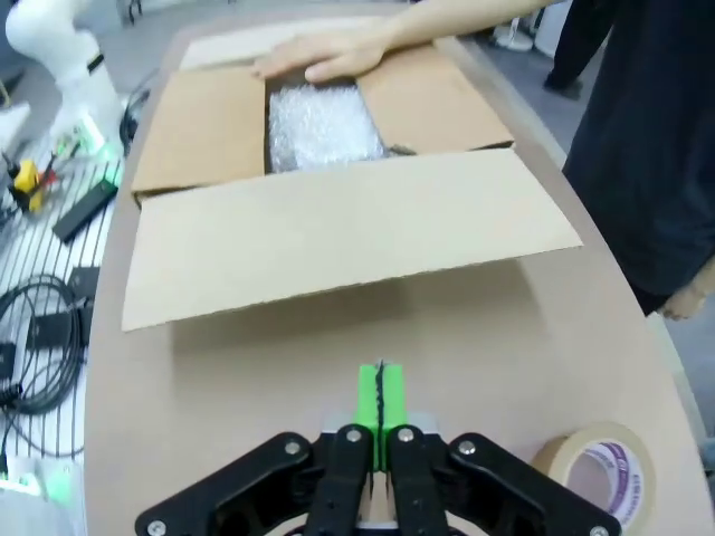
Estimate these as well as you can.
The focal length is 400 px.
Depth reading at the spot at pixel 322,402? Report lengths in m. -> 0.325m.
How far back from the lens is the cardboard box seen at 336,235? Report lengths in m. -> 0.276m.
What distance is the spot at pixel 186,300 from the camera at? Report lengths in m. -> 0.244m.
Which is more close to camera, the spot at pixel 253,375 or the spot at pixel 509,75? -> The spot at pixel 253,375.
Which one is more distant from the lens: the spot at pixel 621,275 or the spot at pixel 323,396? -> The spot at pixel 621,275.
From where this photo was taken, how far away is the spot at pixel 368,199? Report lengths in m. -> 0.298m.
